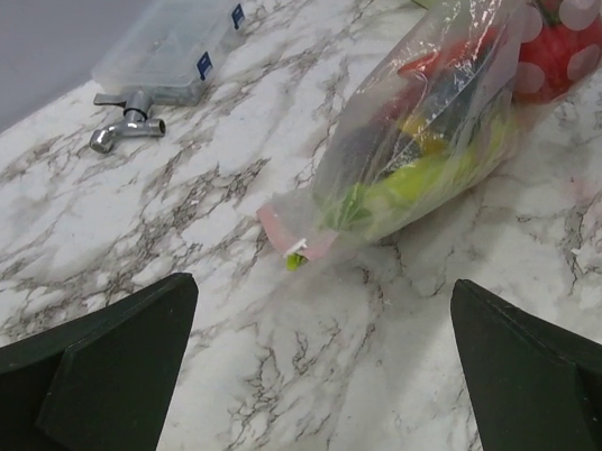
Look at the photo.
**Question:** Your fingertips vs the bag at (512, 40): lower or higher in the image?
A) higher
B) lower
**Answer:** B)

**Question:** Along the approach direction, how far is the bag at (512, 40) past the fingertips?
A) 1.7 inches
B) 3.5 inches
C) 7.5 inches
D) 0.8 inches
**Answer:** C)

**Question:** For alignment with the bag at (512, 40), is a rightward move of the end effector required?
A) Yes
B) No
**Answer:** A)

